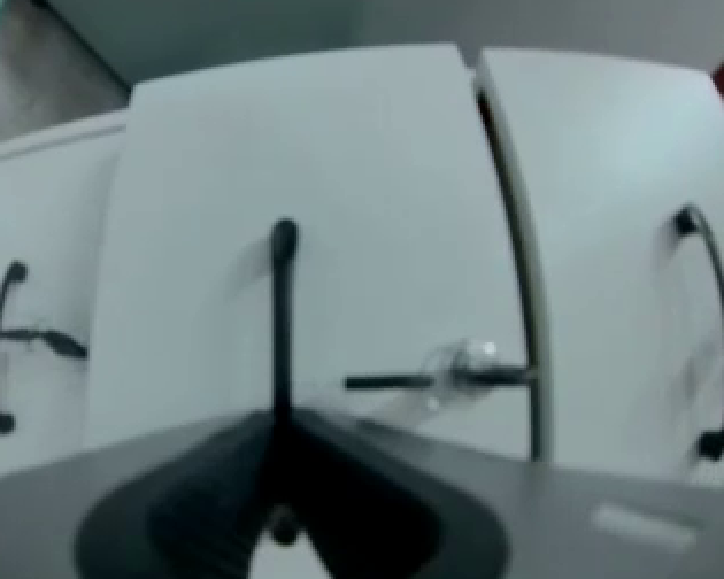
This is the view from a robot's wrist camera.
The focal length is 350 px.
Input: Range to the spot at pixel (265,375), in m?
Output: Approx. 0.120 meters
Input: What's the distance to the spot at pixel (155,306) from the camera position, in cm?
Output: Approx. 12.2 centimeters
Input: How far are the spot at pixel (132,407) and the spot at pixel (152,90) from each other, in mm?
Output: Approx. 155 millimeters
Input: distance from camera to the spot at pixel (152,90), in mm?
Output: Approx. 137 millimeters
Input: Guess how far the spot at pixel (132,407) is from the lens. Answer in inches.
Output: Approx. 4.5 inches
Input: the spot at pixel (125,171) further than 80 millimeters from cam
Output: Yes
